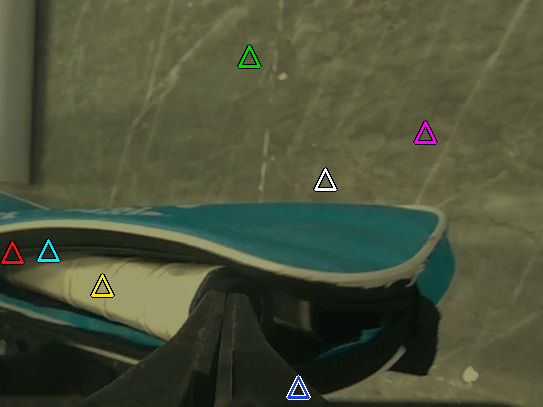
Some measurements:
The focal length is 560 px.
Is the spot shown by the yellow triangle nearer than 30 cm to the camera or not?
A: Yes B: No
A
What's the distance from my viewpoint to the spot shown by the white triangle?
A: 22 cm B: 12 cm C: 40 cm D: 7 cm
C
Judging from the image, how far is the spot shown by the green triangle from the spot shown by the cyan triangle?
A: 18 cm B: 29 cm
B
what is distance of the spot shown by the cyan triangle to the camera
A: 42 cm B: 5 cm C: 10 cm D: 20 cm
D
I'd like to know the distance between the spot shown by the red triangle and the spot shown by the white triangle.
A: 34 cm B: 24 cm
B
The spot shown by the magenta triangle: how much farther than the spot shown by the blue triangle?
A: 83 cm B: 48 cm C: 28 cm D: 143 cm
C
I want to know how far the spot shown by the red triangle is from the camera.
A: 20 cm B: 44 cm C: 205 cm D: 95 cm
A
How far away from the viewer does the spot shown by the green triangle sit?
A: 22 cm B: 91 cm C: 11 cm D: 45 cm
D
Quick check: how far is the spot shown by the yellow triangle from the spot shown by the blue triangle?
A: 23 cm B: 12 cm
B
